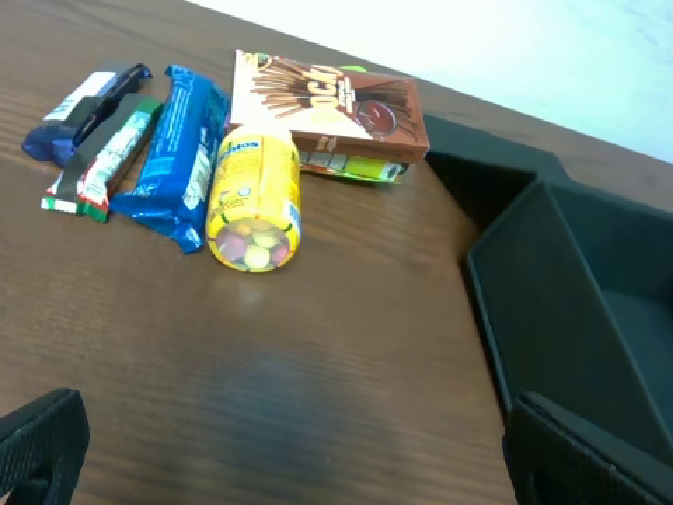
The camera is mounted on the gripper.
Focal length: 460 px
Q1. Does the tube measure wider than 0.07m across? Return a boolean.
A1. false

Q2. Given the container and the tube, return the one farther from the camera. Use a full sentence.
A2. Of the container and the tube, the one with the larger depth is the container.

Q3. How long is the tube, as best you can tell? Answer in m. Round it. Use a full sentence.
A3. In the real world, the longest dimension of the tube is about 0.10m.

